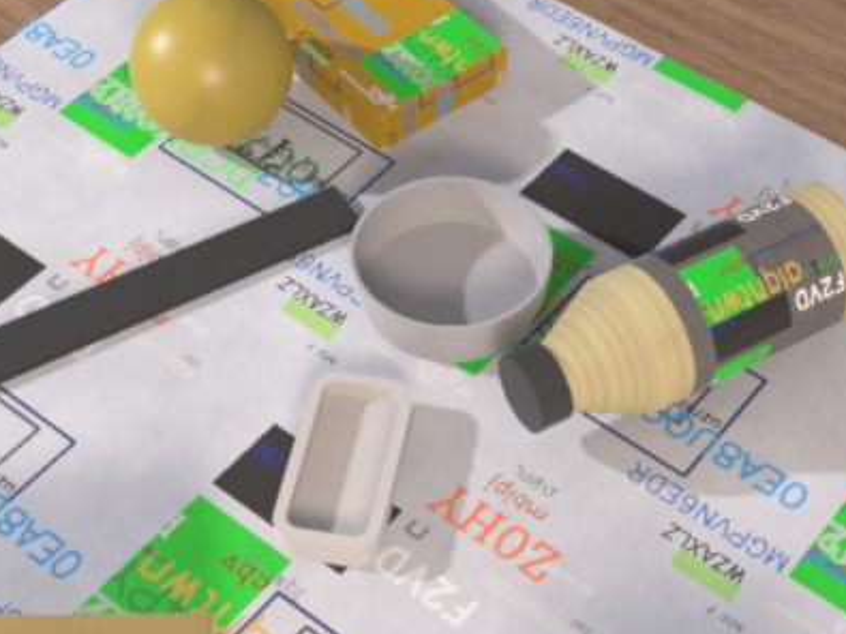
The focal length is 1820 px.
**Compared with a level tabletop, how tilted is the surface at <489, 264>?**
Roughly 0 deg

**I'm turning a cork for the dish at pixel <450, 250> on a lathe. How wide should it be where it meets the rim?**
Roughly 0.074 m

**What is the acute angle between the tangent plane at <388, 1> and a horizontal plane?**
Roughly 0 deg

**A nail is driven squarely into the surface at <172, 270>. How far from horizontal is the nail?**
Roughly 90 deg

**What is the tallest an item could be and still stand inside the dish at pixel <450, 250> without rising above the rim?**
Roughly 0.021 m

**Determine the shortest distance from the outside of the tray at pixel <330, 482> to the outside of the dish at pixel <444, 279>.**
Roughly 0.018 m

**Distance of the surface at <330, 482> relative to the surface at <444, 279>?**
Roughly 0.103 m

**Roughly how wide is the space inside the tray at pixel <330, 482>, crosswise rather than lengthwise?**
Roughly 0.029 m

